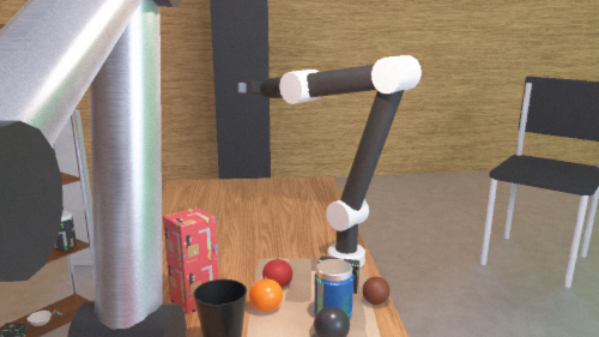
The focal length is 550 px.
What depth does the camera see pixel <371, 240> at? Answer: Roughly 112.9 inches.
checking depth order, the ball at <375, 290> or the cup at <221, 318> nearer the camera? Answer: The cup.
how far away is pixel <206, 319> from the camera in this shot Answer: Roughly 35.8 inches.
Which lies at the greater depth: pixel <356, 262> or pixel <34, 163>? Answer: Pixel <356, 262>.
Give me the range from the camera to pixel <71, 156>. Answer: Roughly 95.8 inches.
